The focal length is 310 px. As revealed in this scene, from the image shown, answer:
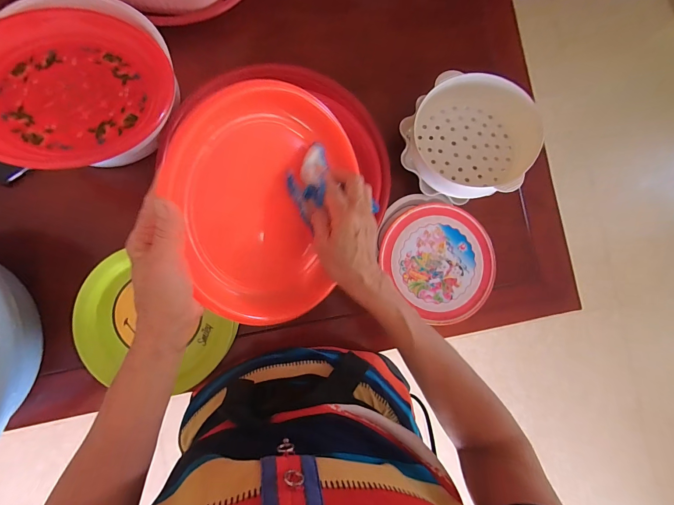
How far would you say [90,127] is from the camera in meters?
0.370

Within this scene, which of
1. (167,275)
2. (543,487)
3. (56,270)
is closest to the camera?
(167,275)

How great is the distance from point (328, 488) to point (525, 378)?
4.571 feet

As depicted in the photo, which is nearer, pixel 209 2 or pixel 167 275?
pixel 167 275

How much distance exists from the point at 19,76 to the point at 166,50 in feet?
0.574

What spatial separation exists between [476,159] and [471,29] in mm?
270

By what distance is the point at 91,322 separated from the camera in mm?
411

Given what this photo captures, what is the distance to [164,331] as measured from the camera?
0.804ft

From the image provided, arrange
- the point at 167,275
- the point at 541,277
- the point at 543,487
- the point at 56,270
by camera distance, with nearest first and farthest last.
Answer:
1. the point at 167,275
2. the point at 543,487
3. the point at 56,270
4. the point at 541,277

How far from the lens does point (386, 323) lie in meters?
0.323

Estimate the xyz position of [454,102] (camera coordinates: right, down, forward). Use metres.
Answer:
(0.180, -0.232, 0.487)

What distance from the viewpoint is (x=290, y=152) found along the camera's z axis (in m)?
0.325

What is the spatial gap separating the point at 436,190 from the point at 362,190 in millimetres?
169

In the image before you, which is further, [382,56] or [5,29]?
[382,56]

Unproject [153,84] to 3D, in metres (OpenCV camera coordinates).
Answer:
(-0.240, -0.219, 0.402)

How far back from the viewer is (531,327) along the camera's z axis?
4.320 feet

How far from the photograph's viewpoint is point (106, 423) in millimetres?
243

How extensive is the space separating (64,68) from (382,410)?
0.577 meters

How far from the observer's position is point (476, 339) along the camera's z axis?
50.06 inches

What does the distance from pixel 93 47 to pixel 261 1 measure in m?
0.253

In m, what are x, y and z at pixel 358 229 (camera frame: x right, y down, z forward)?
(0.021, -0.023, 0.322)

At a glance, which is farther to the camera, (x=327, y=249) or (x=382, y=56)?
(x=382, y=56)

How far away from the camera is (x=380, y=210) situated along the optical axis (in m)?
0.463
